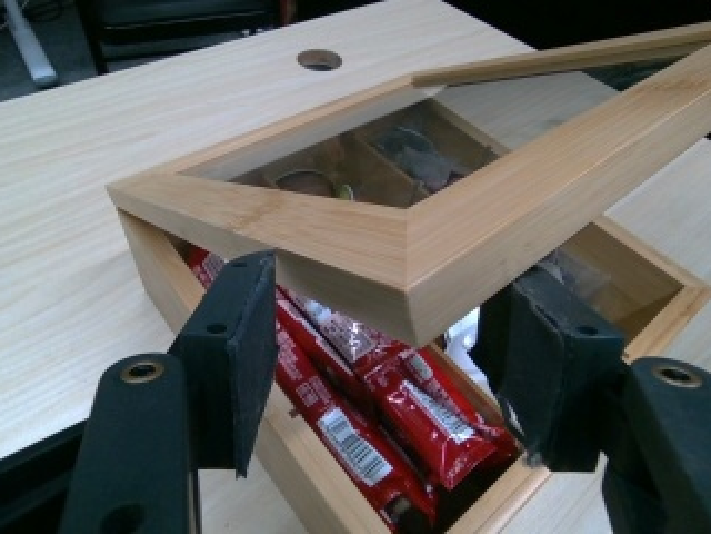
Q: Along the viewing direction, how far away is pixel column 176, row 330, in centimetres? Answer in JSON.
A: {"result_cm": 27.2}
Q: Need the farther of pixel column 292, row 354 and pixel column 107, row 107 from the camera. Answer in JSON.
A: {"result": "pixel column 107, row 107"}
Q: In this picture, how far from the camera is pixel column 103, row 223, in centimetres? Answer in JSON.
A: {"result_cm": 33.9}
Q: Work out how far pixel column 76, row 328 is from the camera's viewpoint. [centimetres] Answer in JSON.
A: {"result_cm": 28.4}
Q: Distance of pixel column 245, row 308 from camera < 10cm? Answer in JSON.
A: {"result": true}
Q: what depth is pixel column 549, row 179 at
[centimetres] Answer in JSON.
A: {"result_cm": 9.7}
